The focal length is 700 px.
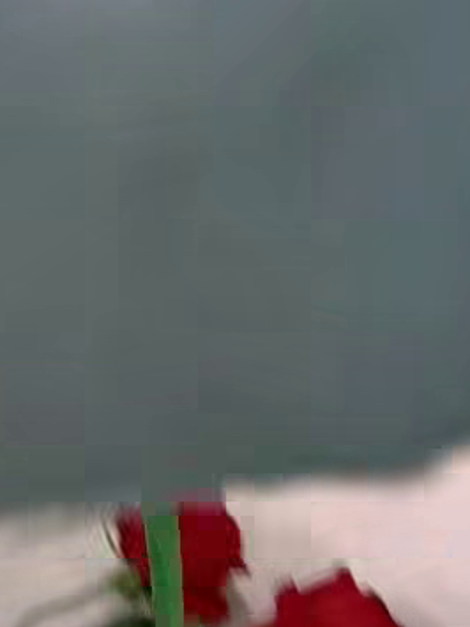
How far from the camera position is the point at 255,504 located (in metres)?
0.458

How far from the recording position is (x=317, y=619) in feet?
1.060

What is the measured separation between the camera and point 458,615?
38.6 cm

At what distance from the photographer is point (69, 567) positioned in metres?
0.432

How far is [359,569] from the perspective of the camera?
0.413 metres

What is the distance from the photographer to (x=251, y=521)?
44.6 cm

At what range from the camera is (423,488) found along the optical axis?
1.484 feet

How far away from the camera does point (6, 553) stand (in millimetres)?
445

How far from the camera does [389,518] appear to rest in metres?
0.438
